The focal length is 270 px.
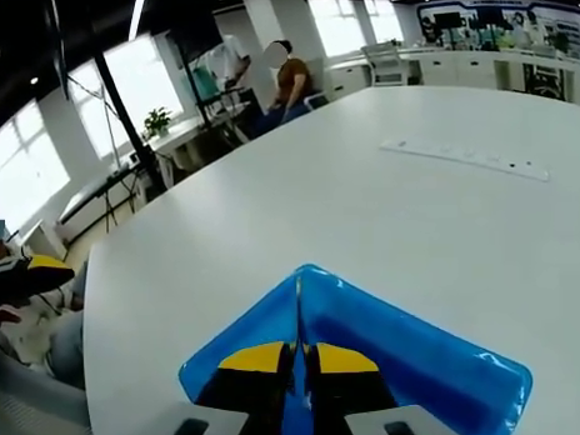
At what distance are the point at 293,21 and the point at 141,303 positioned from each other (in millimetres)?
3979

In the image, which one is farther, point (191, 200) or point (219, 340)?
point (191, 200)

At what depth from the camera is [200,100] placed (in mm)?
1596

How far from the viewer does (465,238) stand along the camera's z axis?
0.700 ft

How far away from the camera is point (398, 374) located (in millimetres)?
137

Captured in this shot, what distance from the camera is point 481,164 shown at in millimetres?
297

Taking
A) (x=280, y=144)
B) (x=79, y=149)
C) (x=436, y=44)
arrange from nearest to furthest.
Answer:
(x=280, y=144)
(x=79, y=149)
(x=436, y=44)

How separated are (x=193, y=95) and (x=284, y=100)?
31.13 inches

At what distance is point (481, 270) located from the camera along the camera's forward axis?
0.178 m

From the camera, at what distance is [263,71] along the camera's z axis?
400.2 centimetres

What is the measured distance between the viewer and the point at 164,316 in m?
0.258

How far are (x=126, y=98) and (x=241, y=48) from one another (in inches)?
86.22

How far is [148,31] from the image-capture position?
2.909 m

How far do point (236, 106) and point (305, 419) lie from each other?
7.163 feet

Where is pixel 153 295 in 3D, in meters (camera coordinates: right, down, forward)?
(-0.176, 0.100, 0.296)

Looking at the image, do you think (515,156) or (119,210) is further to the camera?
(119,210)

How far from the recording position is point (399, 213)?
0.278 meters

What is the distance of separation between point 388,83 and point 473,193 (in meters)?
2.587

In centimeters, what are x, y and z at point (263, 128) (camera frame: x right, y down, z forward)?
(-23.0, -75.3, 213.4)

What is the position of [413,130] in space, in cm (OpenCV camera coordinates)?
(24.2, -17.1, 46.1)

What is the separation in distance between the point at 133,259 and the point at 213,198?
0.189m

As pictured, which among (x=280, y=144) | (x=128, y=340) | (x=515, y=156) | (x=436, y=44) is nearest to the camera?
(x=128, y=340)

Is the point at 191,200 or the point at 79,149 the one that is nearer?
the point at 191,200
